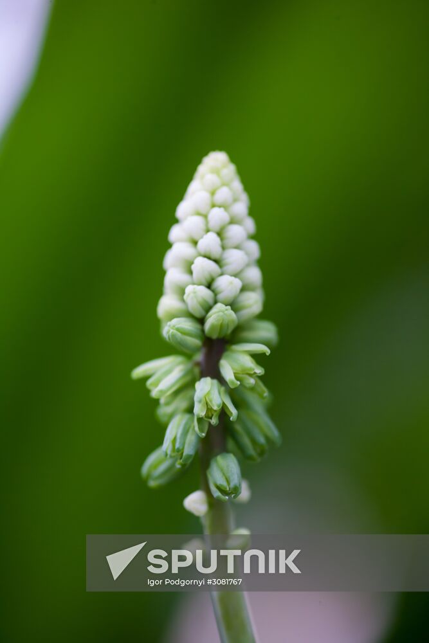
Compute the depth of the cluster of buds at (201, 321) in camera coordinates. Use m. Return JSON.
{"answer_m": 0.138}
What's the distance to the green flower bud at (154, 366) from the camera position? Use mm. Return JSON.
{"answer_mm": 143}
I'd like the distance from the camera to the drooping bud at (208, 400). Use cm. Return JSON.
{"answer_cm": 13.0}
